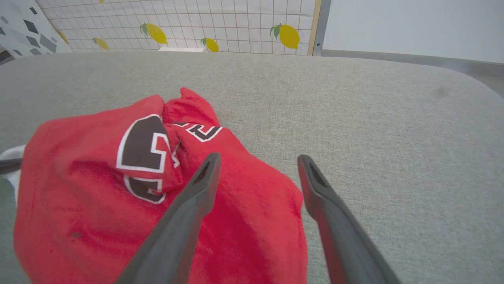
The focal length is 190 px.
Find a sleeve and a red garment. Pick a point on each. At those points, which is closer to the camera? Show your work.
Sleeve: at (188, 109), depth ≈ 20.6 cm
Red garment: at (121, 149), depth ≈ 12.8 cm
Depths: 12.8 < 20.6
Answer: red garment
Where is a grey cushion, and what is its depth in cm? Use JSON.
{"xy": [396, 123], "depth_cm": 22.3}
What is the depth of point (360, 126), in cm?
22.1
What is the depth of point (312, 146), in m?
0.202
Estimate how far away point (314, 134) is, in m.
0.213
